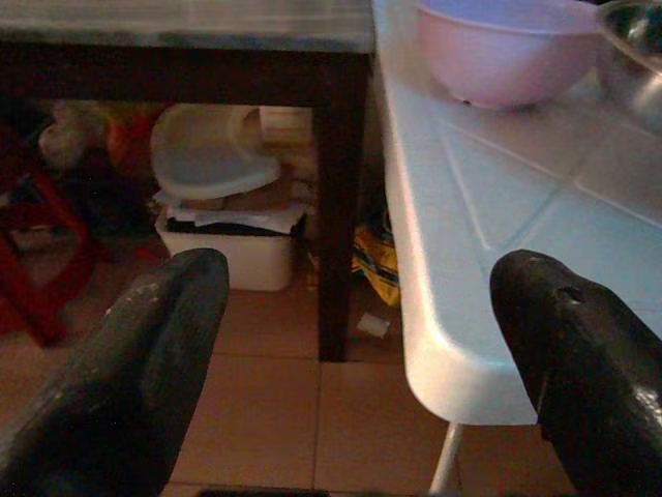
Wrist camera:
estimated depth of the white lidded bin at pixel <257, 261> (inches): 38.0
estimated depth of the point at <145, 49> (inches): 18.1
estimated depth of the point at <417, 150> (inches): 10.9
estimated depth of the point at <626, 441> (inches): 2.3
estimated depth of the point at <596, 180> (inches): 10.0
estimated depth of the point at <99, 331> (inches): 2.6
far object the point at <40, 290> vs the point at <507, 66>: point at <40, 290>
